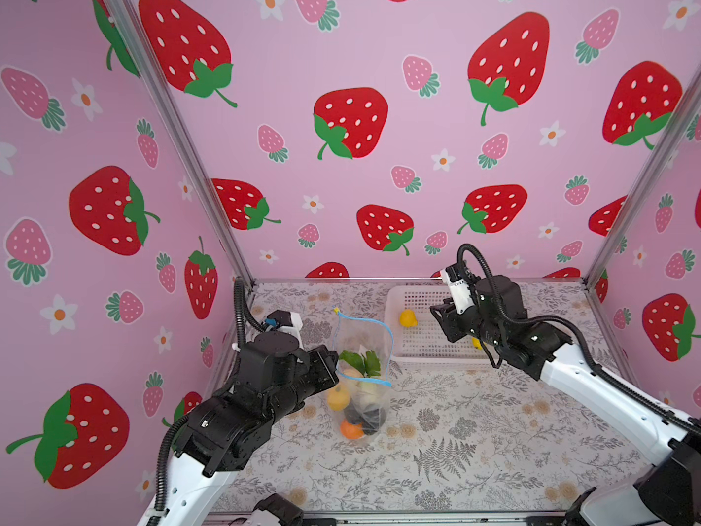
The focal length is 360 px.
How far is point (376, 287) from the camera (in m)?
1.231
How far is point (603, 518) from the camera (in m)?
0.612
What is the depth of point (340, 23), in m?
0.741
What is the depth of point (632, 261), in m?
1.059
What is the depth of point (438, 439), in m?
0.891
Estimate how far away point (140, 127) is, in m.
0.769
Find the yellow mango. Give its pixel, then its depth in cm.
(337, 400), 85.1 cm
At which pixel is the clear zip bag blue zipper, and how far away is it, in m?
(368, 349), 0.850 m
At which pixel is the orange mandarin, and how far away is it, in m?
(352, 431), 0.852 m
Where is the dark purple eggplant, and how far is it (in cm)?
(370, 418), 80.5 cm
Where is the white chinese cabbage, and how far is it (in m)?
(364, 395), 0.876 m
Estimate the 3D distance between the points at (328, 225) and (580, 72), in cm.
74.5
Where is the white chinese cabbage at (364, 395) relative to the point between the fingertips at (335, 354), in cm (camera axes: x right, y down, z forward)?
3.1, 12.1, 20.9
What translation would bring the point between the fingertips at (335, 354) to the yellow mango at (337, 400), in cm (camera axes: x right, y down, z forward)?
-2.9, 12.9, 18.4
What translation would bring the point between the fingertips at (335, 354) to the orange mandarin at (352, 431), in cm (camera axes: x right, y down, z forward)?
0.5, 20.3, 18.5
